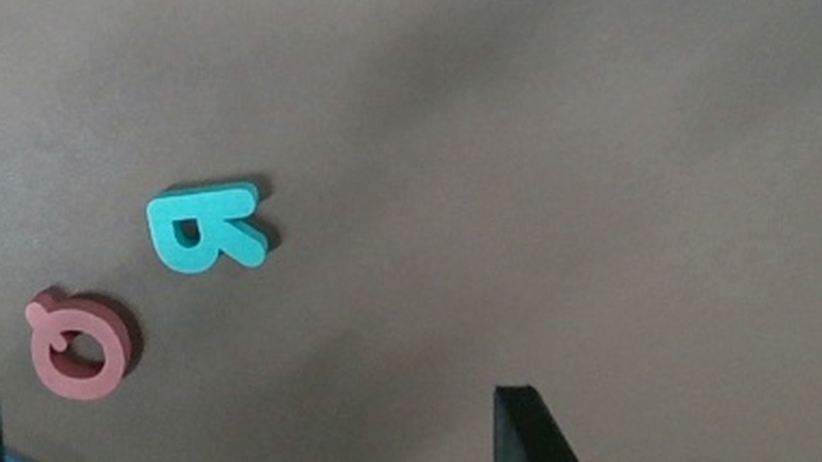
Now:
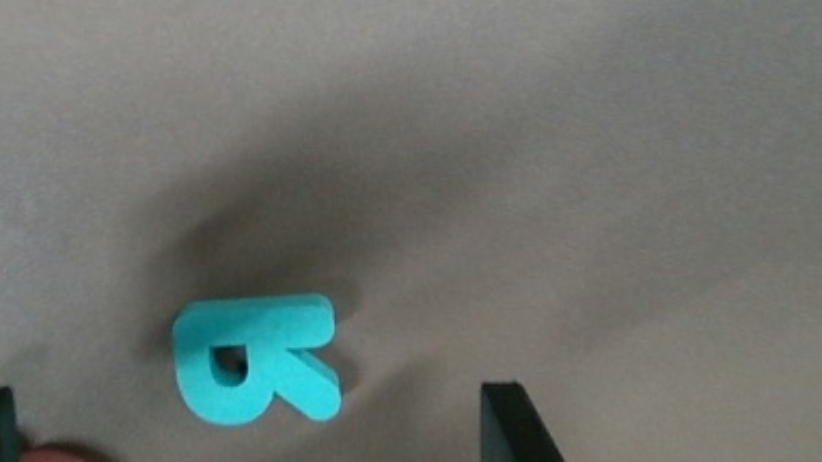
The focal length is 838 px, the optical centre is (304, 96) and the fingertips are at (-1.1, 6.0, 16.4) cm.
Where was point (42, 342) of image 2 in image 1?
[64, 225]
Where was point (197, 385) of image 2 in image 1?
[167, 247]
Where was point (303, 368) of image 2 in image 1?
[237, 232]
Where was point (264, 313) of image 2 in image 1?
[207, 195]
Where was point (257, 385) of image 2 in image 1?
[208, 245]
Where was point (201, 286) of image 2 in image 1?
[169, 178]
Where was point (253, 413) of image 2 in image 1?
[207, 265]
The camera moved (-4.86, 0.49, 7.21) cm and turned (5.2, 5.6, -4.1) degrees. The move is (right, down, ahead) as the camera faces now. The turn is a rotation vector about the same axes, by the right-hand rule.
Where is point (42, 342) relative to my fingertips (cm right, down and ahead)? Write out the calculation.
Match in image 1: (64, 225)
Lens distortion: small
With the camera's turn undone = (64, 225) rotated by (-5.2, -5.6, 4.1) degrees = (-45, 288)
Parallax in x = -45 - 42 = -87 px
Pixels from centre = -45 - 304 = -349 px
Depth = (focal length * move right - pixels from centre * move ahead) / parallax = (838 * (-4.86) - (-349) * 7.21) / (-87) = (-4072.68 - (-2516.29)) / (-87) = -1556.39 / (-87) = 17.9 cm
Right of the camera = (x - centre x) * depth / focal length = (42 - 304) * 17.9 / 838 = -5.6 cm
Down from the camera = (y - centre y) * depth / focal length = (342 - 96) * 17.9 / 838 = 5.3 cm
Offset = (right, down, depth) - fingertips = (-5.6, 5.3, 17.9) - (-1.1, 6.0, 16.4) = (-4.5, -0.7, 1.5) cm
Would the fingertips close on that exact spot? no
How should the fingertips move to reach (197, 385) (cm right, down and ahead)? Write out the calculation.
Match in image 1: (167, 247)
Lens distortion: small
With the camera's turn undone = (167, 247) rotated by (-5.2, -5.6, 4.1) degrees = (64, 318)
Parallax in x = 64 - 197 = -133 px
Pixels from centre = 64 - 304 = -240 px
Depth = (focal length * move right - pixels from centre * move ahead) / parallax = (838 * (-4.86) - (-240) * 7.21) / (-133) = (-4072.68 - (-1730.4)) / (-133) = -2342.28 / (-133) = 17.6 cm
Right of the camera = (x - centre x) * depth / focal length = (197 - 304) * 17.6 / 838 = -2.2 cm
Down from the camera = (y - centre y) * depth / focal length = (385 - 96) * 17.6 / 838 = 6.1 cm
Offset = (right, down, depth) - fingertips = (-2.2, 6.1, 17.6) - (-1.1, 6.0, 16.4) = (-1.1, 0.1, 1.2) cm
Would the fingertips close on that exact spot? maybe
